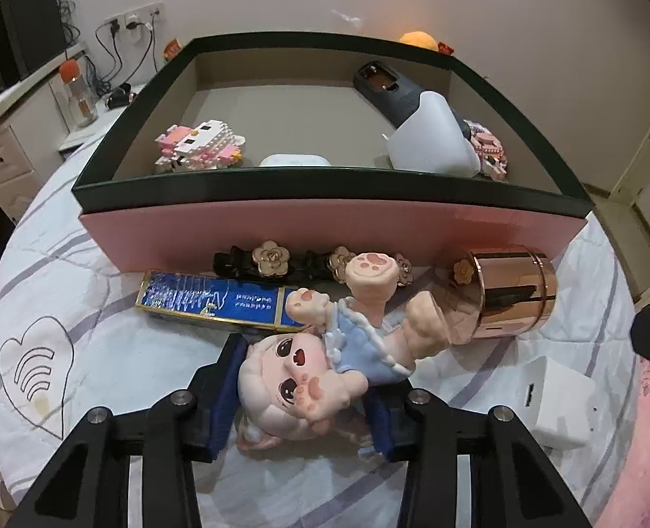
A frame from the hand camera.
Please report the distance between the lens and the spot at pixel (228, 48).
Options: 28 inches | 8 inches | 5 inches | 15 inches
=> 8 inches
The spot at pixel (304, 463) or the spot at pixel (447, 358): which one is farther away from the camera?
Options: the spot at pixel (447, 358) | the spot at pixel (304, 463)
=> the spot at pixel (447, 358)
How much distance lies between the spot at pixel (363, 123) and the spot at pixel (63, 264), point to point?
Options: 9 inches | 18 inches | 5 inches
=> 9 inches
